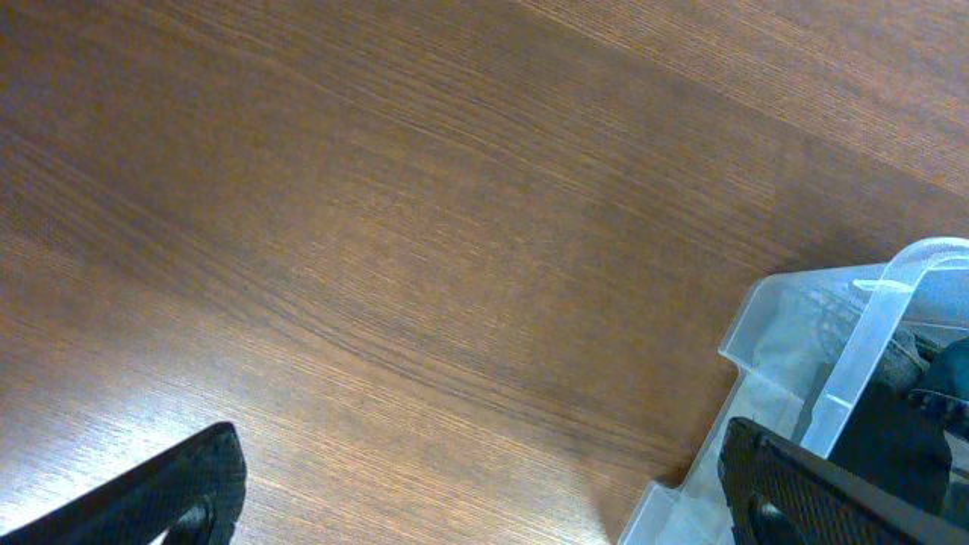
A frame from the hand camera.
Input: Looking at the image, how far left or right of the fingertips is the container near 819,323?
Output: Right 0.188 meters.
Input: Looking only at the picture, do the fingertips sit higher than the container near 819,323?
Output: No.
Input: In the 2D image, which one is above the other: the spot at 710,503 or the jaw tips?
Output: The jaw tips.
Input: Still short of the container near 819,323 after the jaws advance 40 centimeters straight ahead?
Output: No.
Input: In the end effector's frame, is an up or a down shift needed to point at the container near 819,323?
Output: Down.
